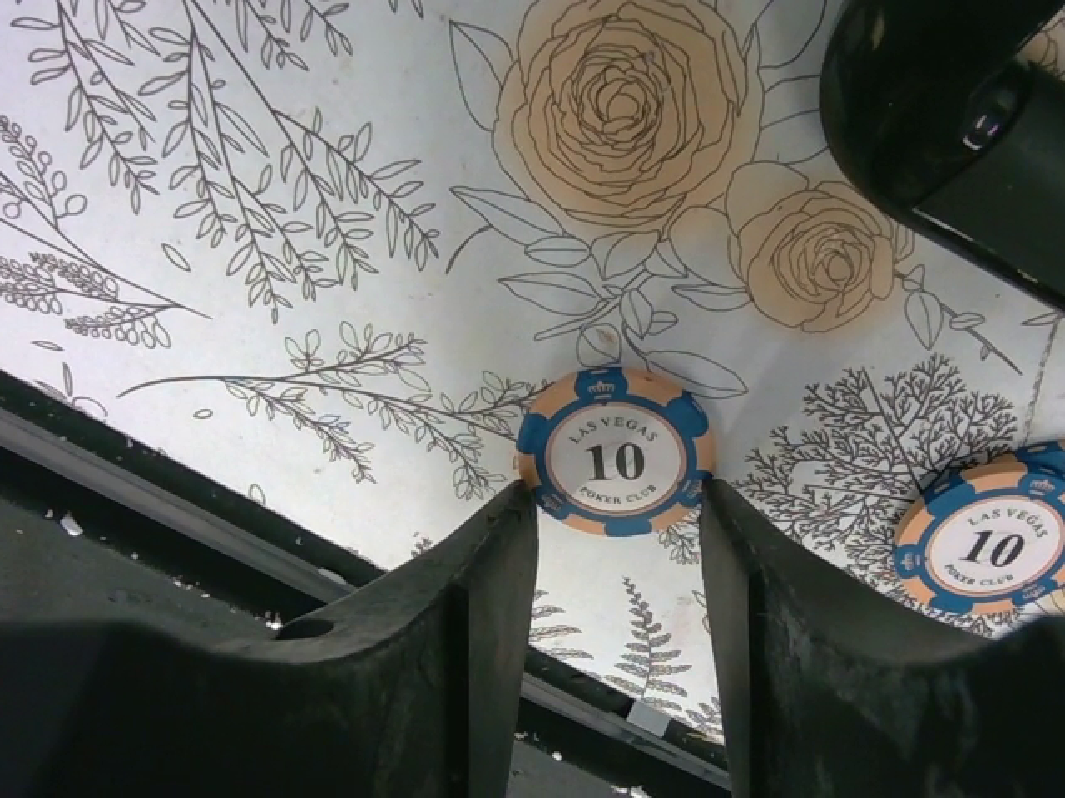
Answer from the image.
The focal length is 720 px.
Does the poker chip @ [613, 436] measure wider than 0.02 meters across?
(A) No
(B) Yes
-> B
